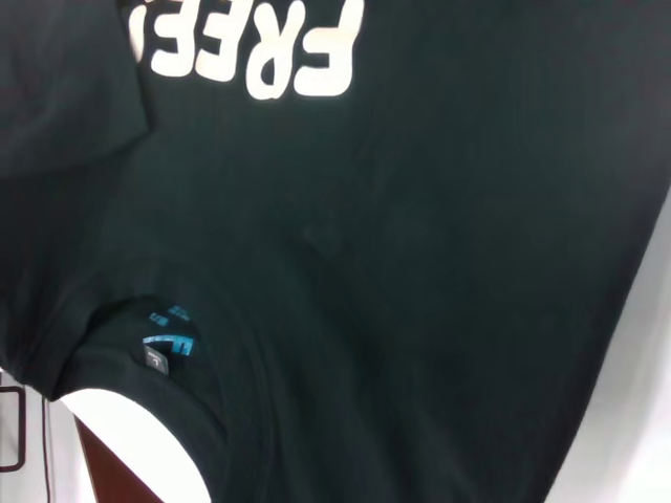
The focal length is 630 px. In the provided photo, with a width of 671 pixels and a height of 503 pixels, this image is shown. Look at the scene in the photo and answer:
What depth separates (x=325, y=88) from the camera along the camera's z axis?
10.54 inches

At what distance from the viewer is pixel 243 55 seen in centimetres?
29.2

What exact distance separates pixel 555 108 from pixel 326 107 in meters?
0.093

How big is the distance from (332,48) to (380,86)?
2.8 cm

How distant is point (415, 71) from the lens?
9.79 inches

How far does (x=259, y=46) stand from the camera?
0.942 feet

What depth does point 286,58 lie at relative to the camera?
0.278 metres

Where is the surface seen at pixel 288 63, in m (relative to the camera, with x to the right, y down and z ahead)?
(-0.023, -0.083, 0.278)

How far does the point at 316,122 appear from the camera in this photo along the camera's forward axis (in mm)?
271

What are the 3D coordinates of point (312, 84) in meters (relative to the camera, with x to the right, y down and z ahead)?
(-0.013, -0.072, 0.271)

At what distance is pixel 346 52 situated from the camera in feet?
0.860

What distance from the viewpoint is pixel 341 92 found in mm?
264

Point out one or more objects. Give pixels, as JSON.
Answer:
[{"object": "small blue label", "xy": [168, 340]}]
